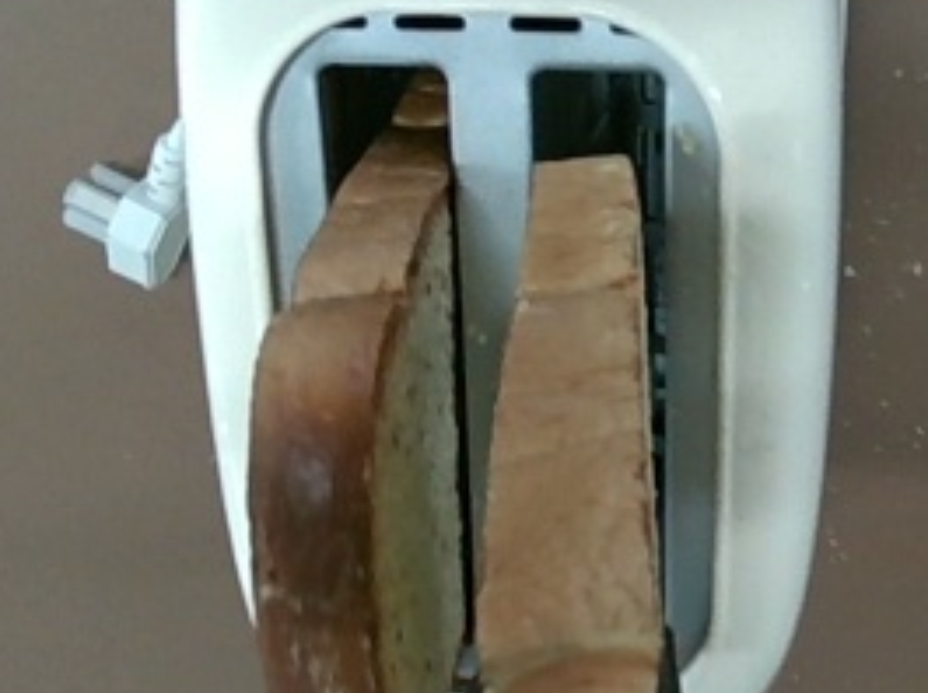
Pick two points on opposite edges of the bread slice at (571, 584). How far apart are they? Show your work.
Physical size ≈ 1.7 cm
Edges: (485, 582), (656, 586)
Size in pixels = sqrt((656 - 485)^2 + (586 - 582)^2) = 171 px
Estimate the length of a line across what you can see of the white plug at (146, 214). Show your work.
Physical size ≈ 3.5 cm
Edges: (122, 171), (177, 269)
Size in pixels = sqrt((177 - 122)^2 + (269 - 171)^2) = 112 px
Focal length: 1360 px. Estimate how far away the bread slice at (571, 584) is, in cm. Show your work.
Depth = focal length * physical size / size in pixels = 1360 * 1.7 / 171 = 13.5 cm
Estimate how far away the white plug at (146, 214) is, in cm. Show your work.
Depth = focal length * physical size / size in pixels = 1360 * 3.5 / 112 = 42.5 cm
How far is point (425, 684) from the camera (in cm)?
23.9
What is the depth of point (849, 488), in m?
0.451
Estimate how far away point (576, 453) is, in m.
0.156
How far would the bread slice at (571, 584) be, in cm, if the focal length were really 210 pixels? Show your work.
Depth = focal length * physical size / size in pixels = 210 * 1.7 / 171 = 2.1 cm
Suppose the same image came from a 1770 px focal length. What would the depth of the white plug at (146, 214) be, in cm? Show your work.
Depth = focal length * physical size / size in pixels = 1770 * 3.5 / 112 = 55.3 cm
